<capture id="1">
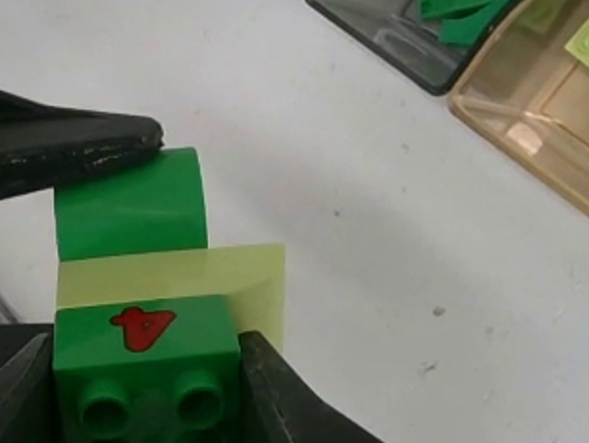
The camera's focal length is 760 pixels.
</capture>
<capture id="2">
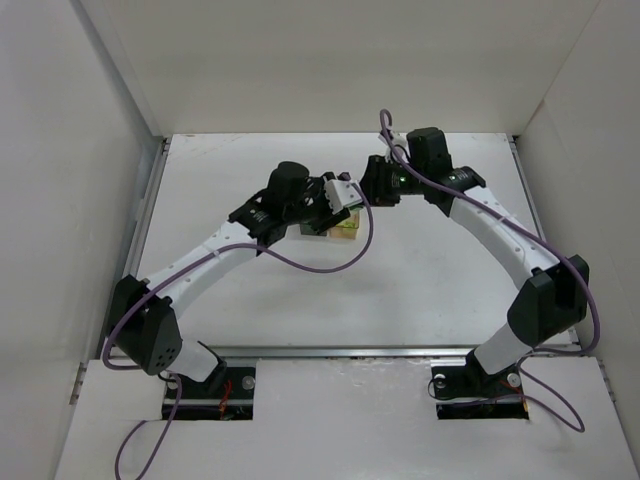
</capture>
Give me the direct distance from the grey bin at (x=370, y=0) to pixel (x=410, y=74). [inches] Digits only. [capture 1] 2.5
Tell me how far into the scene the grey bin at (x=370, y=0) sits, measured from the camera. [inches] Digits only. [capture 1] 13.6
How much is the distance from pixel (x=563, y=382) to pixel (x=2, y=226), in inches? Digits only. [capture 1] 16.1
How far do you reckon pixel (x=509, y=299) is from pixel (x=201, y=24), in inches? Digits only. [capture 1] 9.0
